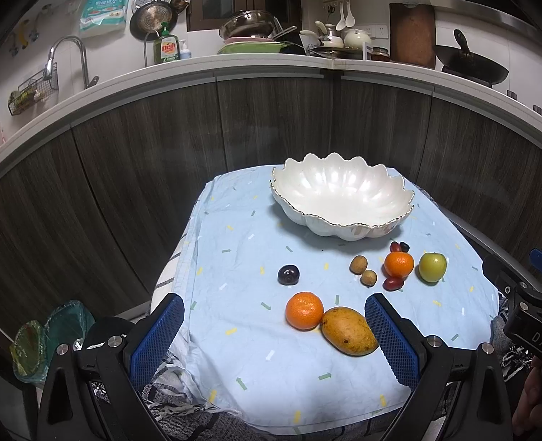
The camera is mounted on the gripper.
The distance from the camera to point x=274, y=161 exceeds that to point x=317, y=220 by 42.8 cm.
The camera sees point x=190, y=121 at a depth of 51.4 cm.
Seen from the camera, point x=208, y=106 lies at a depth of 51.9 cm.
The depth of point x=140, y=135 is 45.4 cm.
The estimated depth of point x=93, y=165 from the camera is 41.0 cm.
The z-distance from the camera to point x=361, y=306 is 25.6 cm.
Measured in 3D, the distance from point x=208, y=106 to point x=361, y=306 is 57.3 cm.
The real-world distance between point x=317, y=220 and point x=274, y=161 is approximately 47.6 cm.
